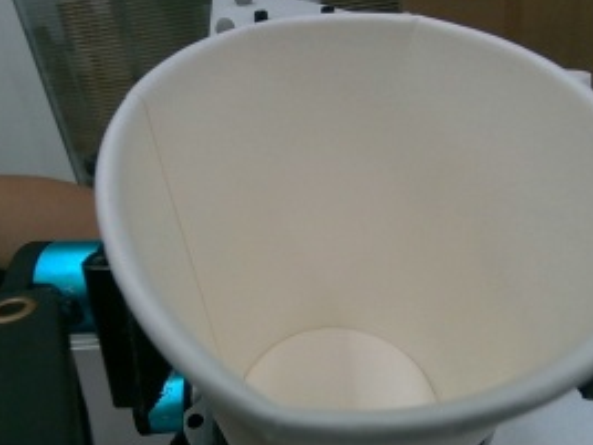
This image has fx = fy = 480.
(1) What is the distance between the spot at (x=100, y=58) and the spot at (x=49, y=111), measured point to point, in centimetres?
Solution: That's roughly 37.0 centimetres.
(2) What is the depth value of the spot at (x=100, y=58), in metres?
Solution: Roughly 2.226 metres from the viewpoint.
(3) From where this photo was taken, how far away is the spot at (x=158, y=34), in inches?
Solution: Looks like 86.4 inches.
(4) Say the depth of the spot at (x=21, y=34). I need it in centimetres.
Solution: It's 215.8 centimetres away.
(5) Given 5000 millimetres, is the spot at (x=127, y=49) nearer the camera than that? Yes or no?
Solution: Yes
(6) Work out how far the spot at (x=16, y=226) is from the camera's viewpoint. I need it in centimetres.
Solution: The camera is 36.8 centimetres from the spot at (x=16, y=226).
